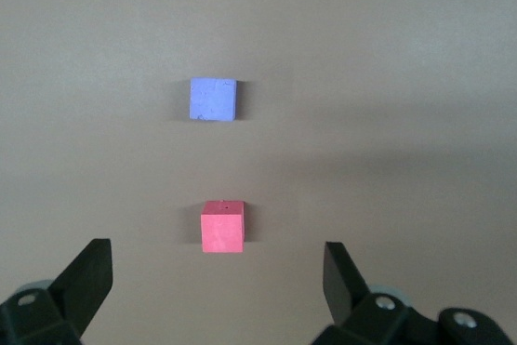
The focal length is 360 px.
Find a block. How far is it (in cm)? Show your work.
Position in the image: (222, 217)
Edges: (222, 201), (222, 252)
Apparent span = 252 - 201 = 51 px
Real span ≈ 7.6 cm
Distance from the camera = focal length × real span / apparent span = 360 × 7.6 / 51 = 53.6 cm
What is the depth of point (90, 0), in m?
0.553
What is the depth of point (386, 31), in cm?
53.9
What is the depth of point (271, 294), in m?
0.597
